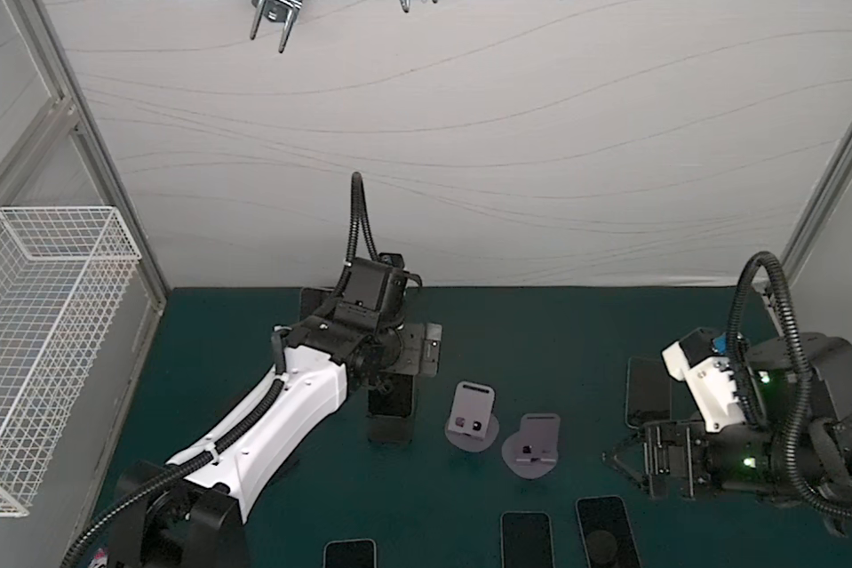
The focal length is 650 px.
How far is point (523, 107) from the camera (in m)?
0.98
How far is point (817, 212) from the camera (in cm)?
111.5
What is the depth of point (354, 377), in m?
0.64
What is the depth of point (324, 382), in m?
0.59
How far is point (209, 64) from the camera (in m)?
0.92
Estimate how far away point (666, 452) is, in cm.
55.8
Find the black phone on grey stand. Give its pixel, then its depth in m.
(528, 540), 0.935 m
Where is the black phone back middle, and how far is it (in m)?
(387, 400), 1.009 m
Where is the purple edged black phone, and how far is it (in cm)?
(611, 537), 95.0 cm
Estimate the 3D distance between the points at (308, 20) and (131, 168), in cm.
40.2
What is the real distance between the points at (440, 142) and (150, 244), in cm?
56.0
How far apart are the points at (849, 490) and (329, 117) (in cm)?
84.6
